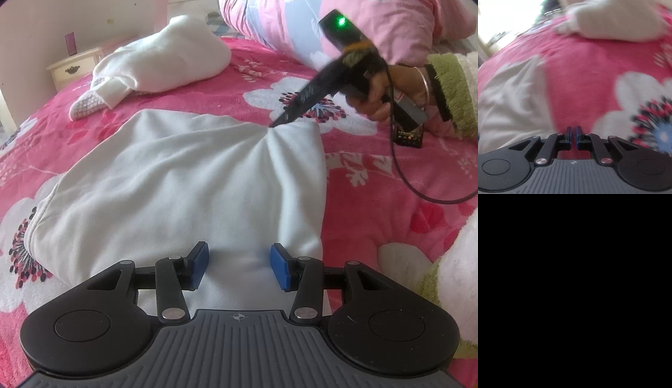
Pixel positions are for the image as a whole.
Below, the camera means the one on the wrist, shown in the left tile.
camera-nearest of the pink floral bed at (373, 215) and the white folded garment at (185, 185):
The white folded garment
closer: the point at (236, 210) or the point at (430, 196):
The point at (236, 210)
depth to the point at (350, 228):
21.8 cm
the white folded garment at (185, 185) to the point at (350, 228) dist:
16.9 cm
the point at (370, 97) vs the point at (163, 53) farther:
The point at (163, 53)
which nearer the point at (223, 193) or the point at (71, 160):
The point at (223, 193)
